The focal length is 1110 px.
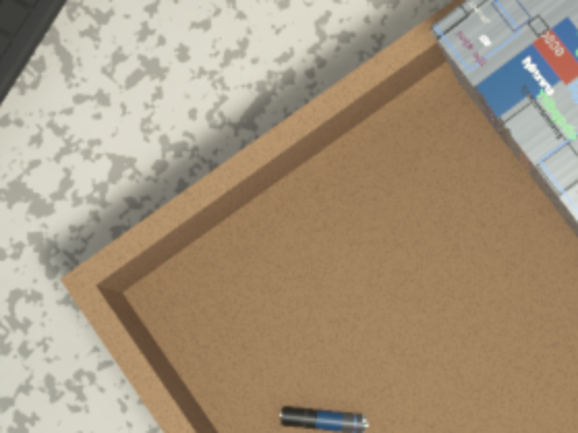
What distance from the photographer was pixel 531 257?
0.596 m

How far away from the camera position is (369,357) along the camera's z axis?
0.592m

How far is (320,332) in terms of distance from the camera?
59.5 centimetres

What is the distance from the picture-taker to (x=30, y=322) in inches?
23.75

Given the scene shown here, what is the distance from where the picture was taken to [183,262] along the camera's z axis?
0.601 m

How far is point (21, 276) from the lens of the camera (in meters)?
0.606

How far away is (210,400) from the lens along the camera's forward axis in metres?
0.592
